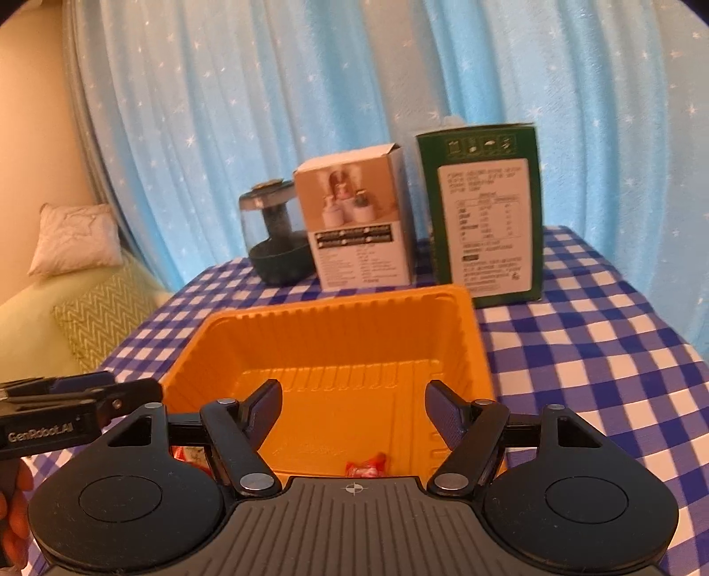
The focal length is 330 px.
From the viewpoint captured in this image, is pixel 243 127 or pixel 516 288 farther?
pixel 243 127

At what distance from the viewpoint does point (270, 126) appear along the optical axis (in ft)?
2.317

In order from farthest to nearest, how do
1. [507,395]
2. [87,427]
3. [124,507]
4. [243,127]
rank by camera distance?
[243,127]
[507,395]
[87,427]
[124,507]

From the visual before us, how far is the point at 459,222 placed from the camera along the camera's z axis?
323mm

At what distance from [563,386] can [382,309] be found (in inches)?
7.12

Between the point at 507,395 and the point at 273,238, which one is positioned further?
the point at 273,238

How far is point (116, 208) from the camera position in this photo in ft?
3.760

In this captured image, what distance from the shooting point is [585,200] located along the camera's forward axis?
0.506m

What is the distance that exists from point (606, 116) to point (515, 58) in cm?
22.1

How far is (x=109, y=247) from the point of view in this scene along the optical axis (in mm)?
1070

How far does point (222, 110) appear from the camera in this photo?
73.8cm

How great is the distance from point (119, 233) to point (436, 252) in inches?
56.76

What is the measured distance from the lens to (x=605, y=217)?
1.737ft

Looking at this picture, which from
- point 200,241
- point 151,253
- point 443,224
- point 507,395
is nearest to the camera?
point 507,395

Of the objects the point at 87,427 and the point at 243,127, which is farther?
the point at 243,127

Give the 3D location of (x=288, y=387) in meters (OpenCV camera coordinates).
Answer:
(-0.066, 0.081, 0.323)

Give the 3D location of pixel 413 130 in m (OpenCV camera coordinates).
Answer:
(0.106, -0.311, 0.521)

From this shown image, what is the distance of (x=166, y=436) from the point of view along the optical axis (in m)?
0.068

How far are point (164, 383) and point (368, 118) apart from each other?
2.237 ft

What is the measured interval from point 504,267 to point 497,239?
0.035m

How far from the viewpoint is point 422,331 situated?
300 millimetres

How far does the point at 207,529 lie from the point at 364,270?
0.434 m

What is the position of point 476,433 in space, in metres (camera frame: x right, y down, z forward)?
(0.030, 0.032, 0.074)
